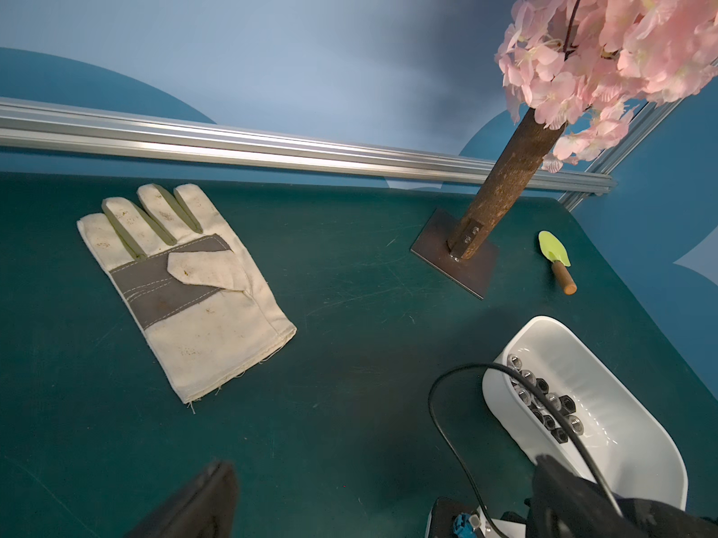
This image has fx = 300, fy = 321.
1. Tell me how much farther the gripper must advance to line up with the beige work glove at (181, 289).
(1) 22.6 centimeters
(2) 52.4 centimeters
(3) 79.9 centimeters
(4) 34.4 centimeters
1
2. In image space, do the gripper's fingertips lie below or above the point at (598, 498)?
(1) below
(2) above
2
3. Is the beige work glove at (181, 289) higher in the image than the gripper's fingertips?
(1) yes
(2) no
1
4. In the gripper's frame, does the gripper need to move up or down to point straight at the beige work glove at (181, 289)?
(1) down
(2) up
1
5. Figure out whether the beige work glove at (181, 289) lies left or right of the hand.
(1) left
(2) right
1
